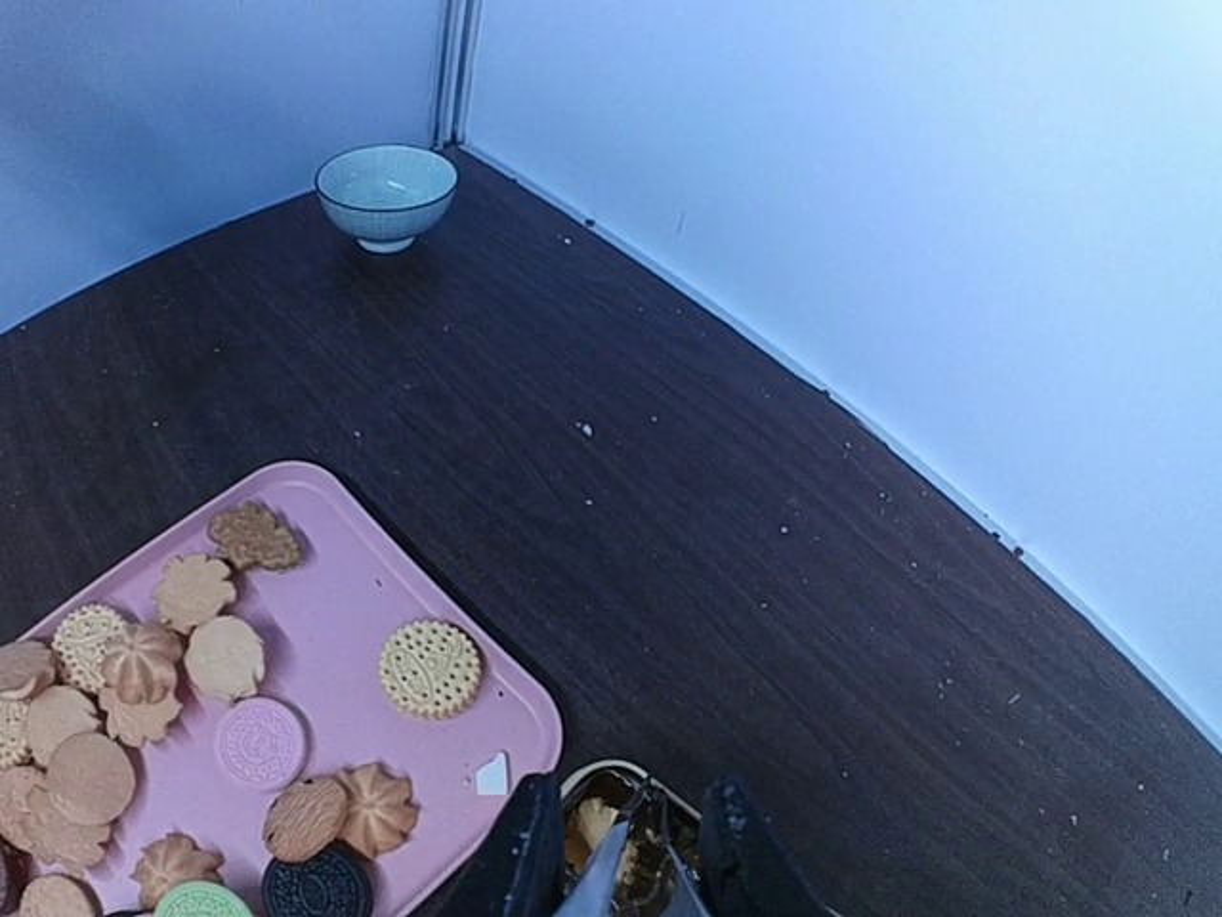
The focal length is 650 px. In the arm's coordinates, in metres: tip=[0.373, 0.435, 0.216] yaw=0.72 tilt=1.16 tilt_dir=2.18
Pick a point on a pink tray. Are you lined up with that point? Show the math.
Pink tray: pixel (325, 616)
Where the gripper would land if lowered vertically: (528, 881)
Gap right in the image ~ -0.107 m
Gap up in the image ~ 0.114 m
Image right, in the arm's axes = (cos(yaw), sin(yaw)) = (cos(0.72), sin(0.72)) = (0.752, 0.659)
Image up, in the arm's axes = (-sin(yaw), cos(yaw)) = (-0.659, 0.752)
Move = gap right * image right + gap up * image up = -0.107 * (0.752, 0.659) + 0.114 * (-0.659, 0.752) = (-0.156, 0.015) m
New position = tip + move = (0.373, 0.435) + (-0.156, 0.015) = (0.217, 0.450) m
Distance to move = sqrt((-0.156)**2 + 0.015**2) = 0.157 m
Lined up (within 0.02 m)? 0.157 >= 0.02, so no
